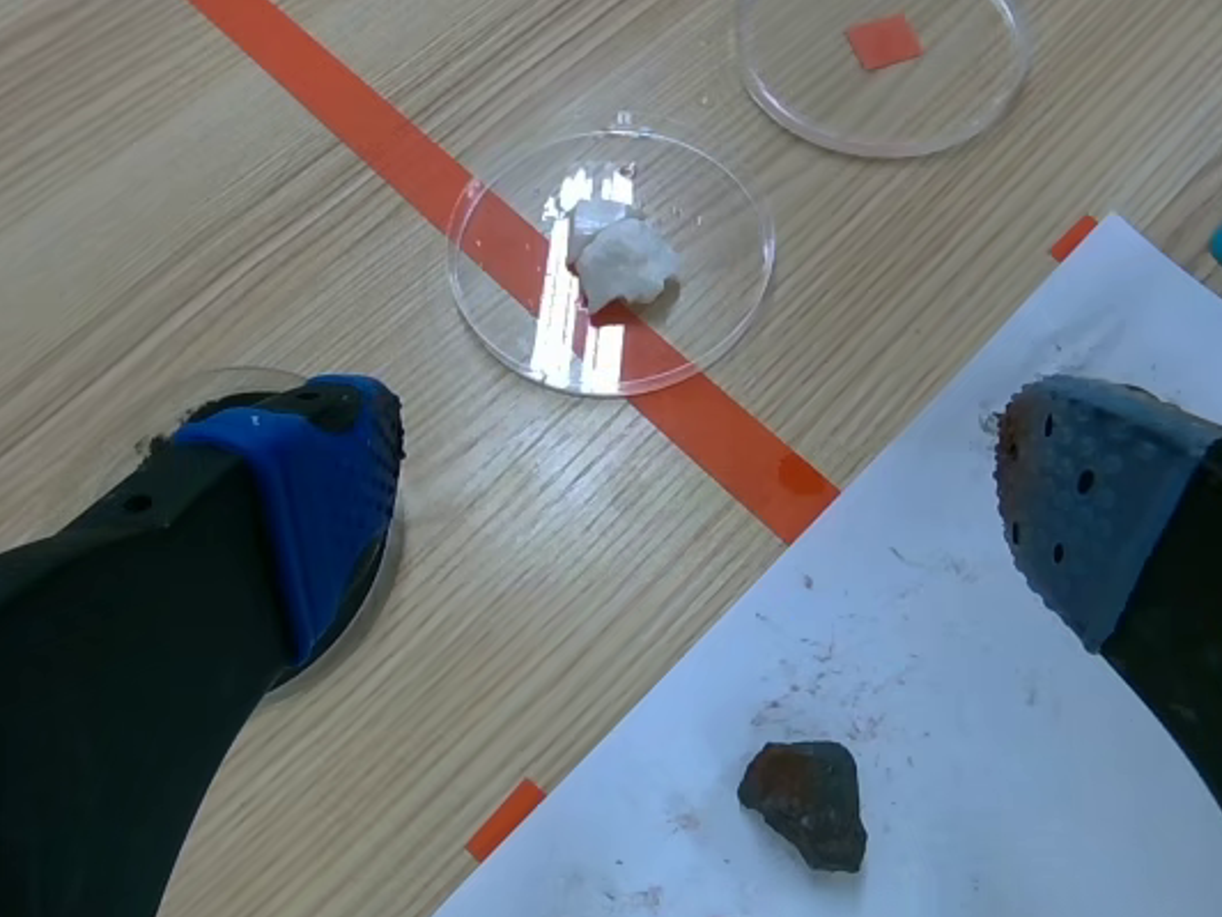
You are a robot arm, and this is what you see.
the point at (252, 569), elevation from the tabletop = 130mm
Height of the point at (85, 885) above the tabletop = 142mm
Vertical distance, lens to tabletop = 219mm
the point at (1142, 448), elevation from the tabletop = 132mm
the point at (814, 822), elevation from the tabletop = 17mm
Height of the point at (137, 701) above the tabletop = 142mm
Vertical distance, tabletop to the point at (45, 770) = 150mm
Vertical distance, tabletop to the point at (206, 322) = 0mm
